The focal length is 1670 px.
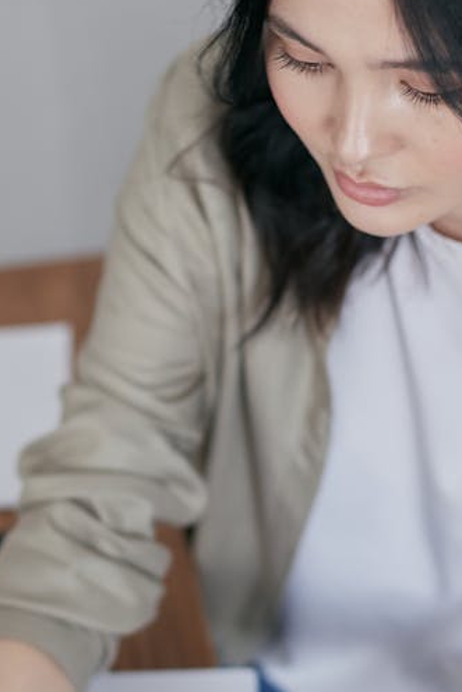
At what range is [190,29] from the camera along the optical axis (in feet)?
4.75

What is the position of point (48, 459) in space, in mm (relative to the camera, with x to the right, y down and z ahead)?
(-113, 70, 1031)

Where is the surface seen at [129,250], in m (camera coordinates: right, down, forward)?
(-0.06, -0.06, 1.06)

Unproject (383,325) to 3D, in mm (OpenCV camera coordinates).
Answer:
(95, -12, 1053)

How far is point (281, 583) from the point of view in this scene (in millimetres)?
1158

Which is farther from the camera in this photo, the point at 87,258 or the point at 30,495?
the point at 87,258

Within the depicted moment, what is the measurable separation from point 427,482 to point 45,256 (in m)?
1.00

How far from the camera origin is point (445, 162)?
83 cm

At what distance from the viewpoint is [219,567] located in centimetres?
117

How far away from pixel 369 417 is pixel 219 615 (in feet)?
0.70

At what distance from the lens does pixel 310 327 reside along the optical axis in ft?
3.48

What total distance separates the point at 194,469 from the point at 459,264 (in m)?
0.22

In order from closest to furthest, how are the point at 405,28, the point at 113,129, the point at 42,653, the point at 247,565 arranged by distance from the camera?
1. the point at 405,28
2. the point at 42,653
3. the point at 247,565
4. the point at 113,129

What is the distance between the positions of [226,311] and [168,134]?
116 millimetres

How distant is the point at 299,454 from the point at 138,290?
0.16 m

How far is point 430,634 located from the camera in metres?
1.14

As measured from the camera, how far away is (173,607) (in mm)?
1067

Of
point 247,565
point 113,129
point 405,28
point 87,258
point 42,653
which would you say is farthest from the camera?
point 113,129

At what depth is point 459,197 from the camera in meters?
0.87

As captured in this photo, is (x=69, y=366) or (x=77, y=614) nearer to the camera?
(x=77, y=614)

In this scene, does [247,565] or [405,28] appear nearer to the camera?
[405,28]

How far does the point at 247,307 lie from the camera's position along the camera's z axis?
1.07 meters

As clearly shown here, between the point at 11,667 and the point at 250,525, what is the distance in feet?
0.93
